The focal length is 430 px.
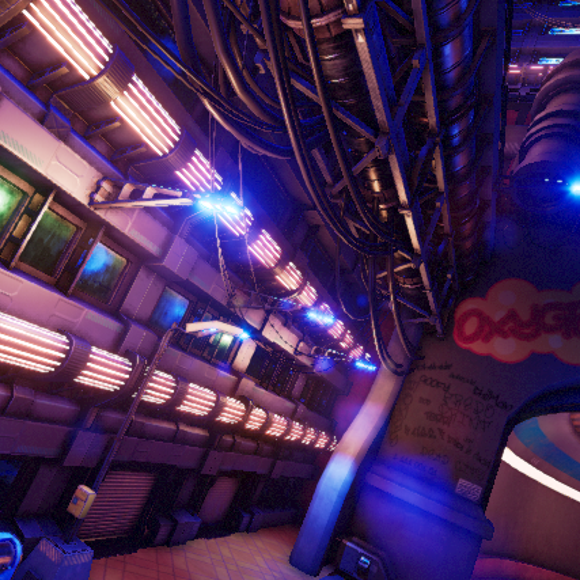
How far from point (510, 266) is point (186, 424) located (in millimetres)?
16159

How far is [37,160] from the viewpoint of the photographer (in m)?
7.45

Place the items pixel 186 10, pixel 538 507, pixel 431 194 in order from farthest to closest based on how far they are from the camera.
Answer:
pixel 538 507
pixel 431 194
pixel 186 10

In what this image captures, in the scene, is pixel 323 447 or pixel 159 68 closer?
pixel 159 68

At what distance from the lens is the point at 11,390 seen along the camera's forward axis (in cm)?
811

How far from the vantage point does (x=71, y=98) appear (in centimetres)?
788

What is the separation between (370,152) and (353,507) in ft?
48.5

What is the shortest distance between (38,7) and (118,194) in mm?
2725

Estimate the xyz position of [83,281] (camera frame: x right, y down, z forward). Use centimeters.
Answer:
(-433, -13, 935)

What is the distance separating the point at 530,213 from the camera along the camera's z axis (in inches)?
796

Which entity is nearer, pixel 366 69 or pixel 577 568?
pixel 366 69

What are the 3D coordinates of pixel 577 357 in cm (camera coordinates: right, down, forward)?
(1202, 286, 1755)

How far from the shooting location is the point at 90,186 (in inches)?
327

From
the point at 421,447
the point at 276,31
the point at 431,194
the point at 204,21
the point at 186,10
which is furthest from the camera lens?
the point at 421,447

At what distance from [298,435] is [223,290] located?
27.0 feet

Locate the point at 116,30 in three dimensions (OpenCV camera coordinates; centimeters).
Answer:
(-302, -449, 817)

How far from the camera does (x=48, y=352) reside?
25.0 ft

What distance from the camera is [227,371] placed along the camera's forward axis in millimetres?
13576

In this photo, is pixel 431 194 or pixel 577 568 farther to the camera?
pixel 577 568

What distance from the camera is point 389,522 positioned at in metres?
17.3

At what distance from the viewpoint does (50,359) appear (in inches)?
303

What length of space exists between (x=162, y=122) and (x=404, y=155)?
5.44m

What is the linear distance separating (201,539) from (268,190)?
38.4 feet
